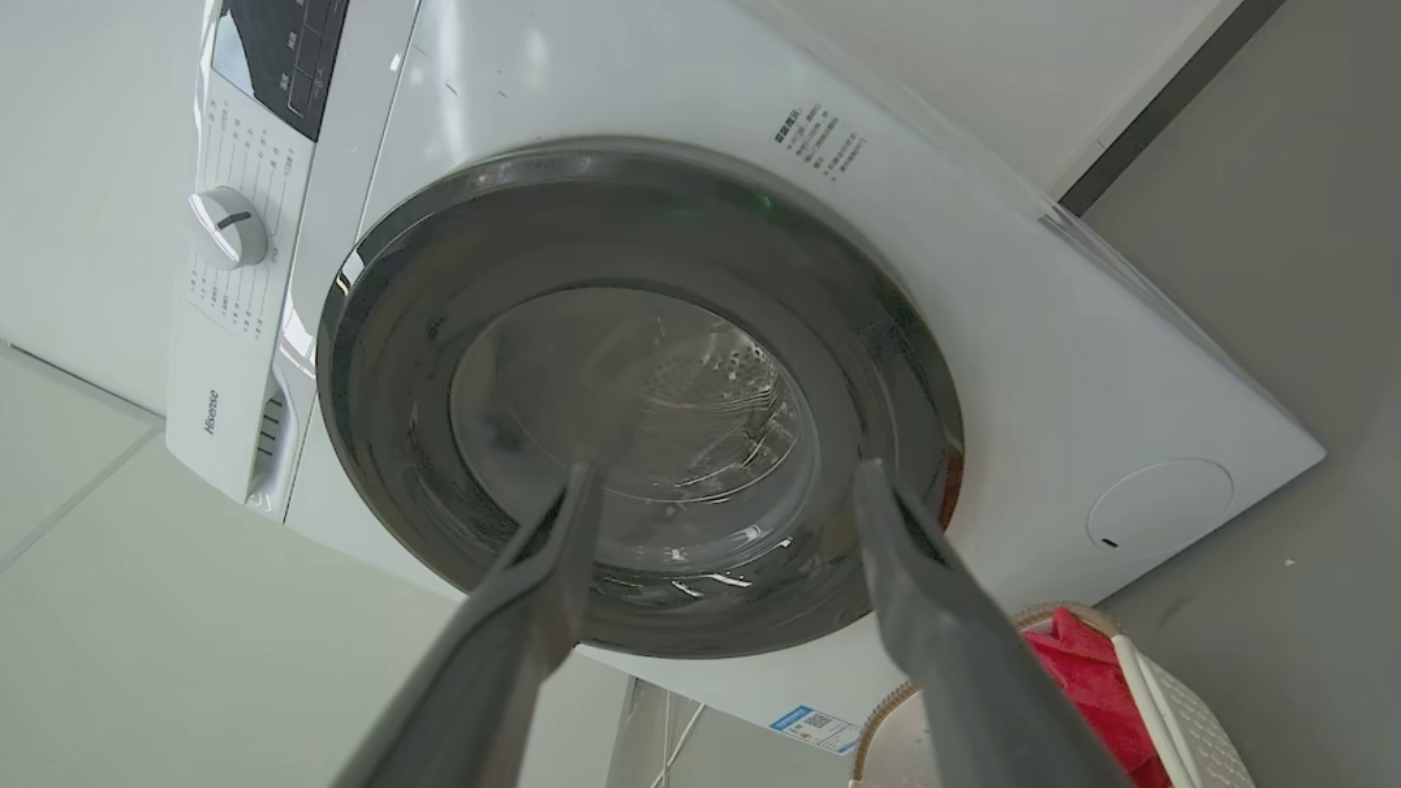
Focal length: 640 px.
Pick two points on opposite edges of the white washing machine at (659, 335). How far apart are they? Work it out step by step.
Real span ≈ 81.3 cm
Edge pixels: (197, 111), (1143, 571)
Span in the image = √((1143 − 197)² + (571 − 111)²) = 1052 px
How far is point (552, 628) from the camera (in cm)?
9.0
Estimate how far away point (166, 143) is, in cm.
93.5
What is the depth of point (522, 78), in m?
0.365
